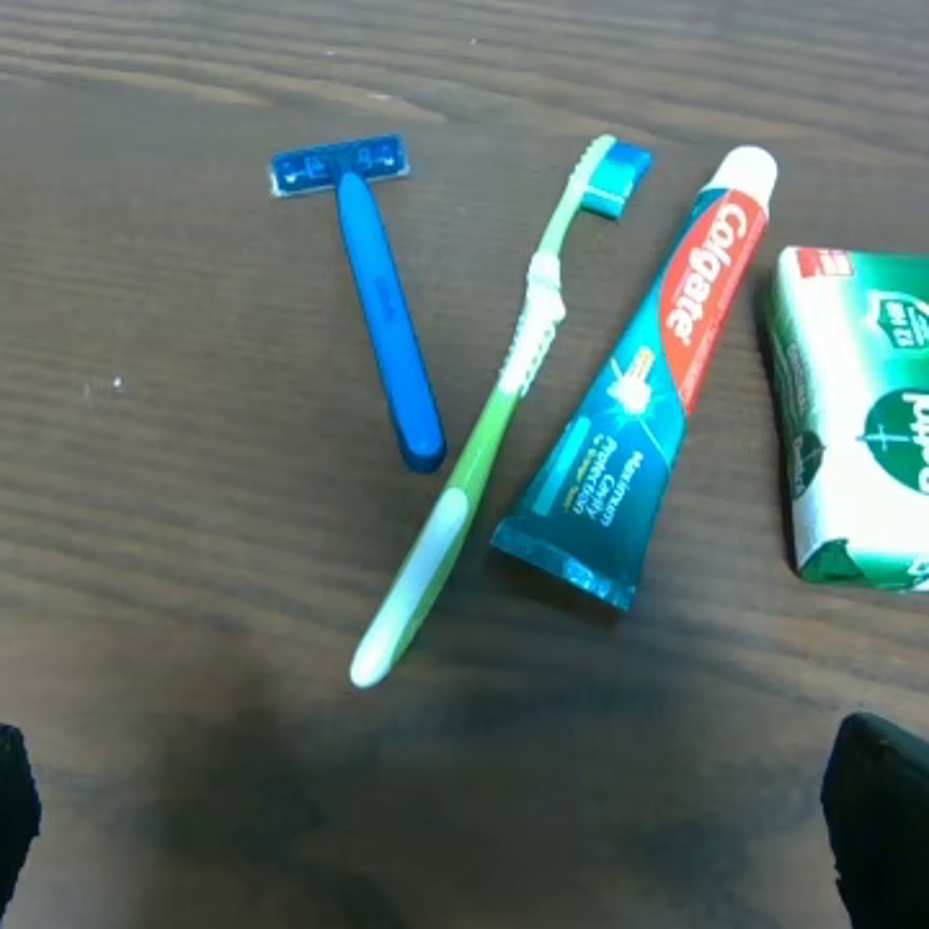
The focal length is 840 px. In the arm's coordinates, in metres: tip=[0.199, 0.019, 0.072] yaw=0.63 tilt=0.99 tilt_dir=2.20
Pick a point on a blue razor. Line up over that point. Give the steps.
Blue razor: at (336, 166)
Going straight down, the gripper lands at: (396, 849)
Gap right in the picture ≈ -0.021 m
Gap up in the picture ≈ 0.189 m
Picture right, in the arm's axes = (cos(yaw), sin(yaw)) = (cos(0.63), sin(0.63)) = (0.808, 0.589)
Picture up, in the arm's axes = (-sin(yaw), cos(yaw)) = (-0.589, 0.808)
Move = gap right × picture right + gap up × picture up = -0.021 × (0.808, 0.589) + 0.189 × (-0.589, 0.808) = (-0.128, 0.140) m
New position = tip + move = (0.199, 0.019) + (-0.128, 0.140) = (0.071, 0.159) m
Length of the move = √((-0.128)² + 0.140²) = 0.190 m
Lined up before moving (within 0.02 m)? 0.190 ≥ 0.02, so no
